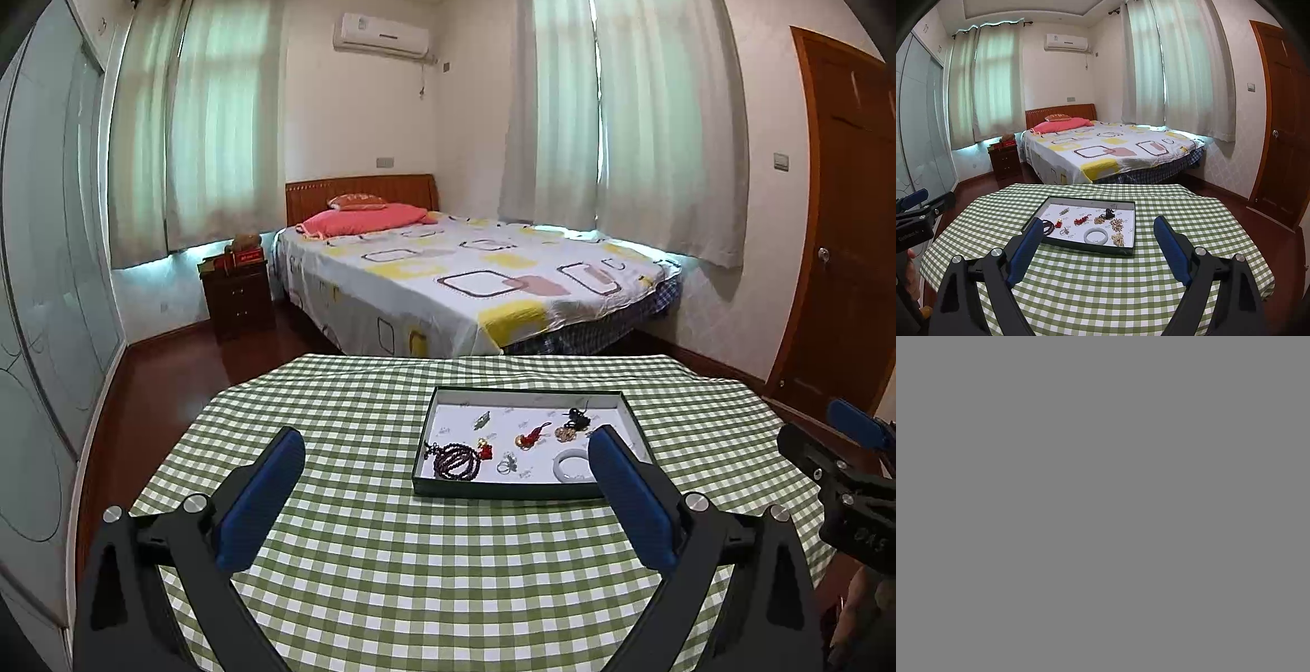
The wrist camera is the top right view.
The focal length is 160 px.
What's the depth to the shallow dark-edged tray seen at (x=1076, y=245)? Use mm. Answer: 387
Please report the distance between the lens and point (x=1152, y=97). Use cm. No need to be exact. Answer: 175
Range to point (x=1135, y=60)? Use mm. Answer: 1673
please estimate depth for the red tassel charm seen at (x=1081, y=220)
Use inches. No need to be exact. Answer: 20
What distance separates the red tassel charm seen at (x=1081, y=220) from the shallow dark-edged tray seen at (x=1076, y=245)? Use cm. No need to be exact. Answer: 12
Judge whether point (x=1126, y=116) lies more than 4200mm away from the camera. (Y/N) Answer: N.
